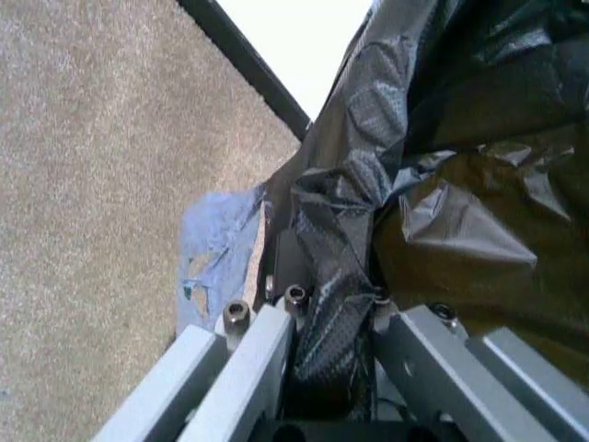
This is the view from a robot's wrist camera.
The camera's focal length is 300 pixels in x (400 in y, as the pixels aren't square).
### Estimate the depth separation of the spot at pixel column 256, row 95 relative to the spot at pixel column 73, row 45.
0.199m

### Give me the range from the camera to the spot at pixel column 87, row 62.
0.358m

### Which lies at the greater depth: the spot at pixel column 301, row 51 or the spot at pixel column 18, row 94?
the spot at pixel column 301, row 51

### what is distance of the spot at pixel column 241, row 171 to the camera
0.528m

### depth of the spot at pixel column 161, row 393
0.064m

### The spot at pixel column 161, row 393 from the spot at pixel column 87, row 62, distance?
0.405m

